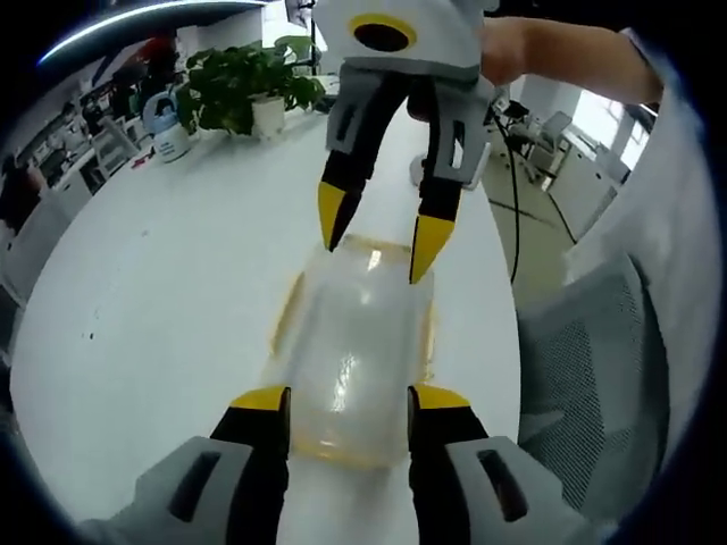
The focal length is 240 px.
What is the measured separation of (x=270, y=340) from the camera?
0.740 feet

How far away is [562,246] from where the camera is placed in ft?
5.195

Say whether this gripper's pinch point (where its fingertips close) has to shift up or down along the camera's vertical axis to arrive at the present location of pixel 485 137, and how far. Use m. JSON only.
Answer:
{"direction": "up", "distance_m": 0.123}

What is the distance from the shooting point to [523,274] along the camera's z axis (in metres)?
1.352

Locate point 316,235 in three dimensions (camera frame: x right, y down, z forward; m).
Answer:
(-0.058, -0.053, 0.316)

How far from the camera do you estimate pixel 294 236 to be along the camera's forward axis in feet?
1.027

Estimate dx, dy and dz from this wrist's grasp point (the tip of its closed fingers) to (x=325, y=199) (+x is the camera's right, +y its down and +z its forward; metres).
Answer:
(-0.020, -0.101, 0.029)

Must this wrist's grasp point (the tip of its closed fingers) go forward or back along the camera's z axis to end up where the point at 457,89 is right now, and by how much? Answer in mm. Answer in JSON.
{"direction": "back", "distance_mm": 33}

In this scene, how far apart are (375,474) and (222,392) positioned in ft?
0.541

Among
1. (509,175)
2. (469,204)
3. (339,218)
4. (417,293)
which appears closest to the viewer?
(339,218)

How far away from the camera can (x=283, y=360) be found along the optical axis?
0.218 meters

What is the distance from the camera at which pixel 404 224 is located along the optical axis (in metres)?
0.342

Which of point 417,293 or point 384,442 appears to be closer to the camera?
point 384,442

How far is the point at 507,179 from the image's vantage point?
2056 mm

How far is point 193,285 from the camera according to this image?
10.09 inches

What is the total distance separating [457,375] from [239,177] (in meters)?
0.476

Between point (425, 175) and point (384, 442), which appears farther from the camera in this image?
point (384, 442)

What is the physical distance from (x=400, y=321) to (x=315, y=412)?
0.128m

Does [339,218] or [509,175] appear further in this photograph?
[509,175]

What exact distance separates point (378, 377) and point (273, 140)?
53.3 cm

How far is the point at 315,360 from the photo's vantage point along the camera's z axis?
22.2 cm

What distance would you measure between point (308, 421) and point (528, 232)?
208.7cm

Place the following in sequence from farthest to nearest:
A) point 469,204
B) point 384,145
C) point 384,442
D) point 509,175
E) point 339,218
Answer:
1. point 509,175
2. point 384,145
3. point 469,204
4. point 384,442
5. point 339,218

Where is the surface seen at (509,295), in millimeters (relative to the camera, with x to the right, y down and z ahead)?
(205, 28, 283)

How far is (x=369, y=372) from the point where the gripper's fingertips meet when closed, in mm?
104

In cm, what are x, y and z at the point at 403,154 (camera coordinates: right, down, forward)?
(9.7, -26.4, 47.5)

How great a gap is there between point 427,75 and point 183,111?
1.775 ft
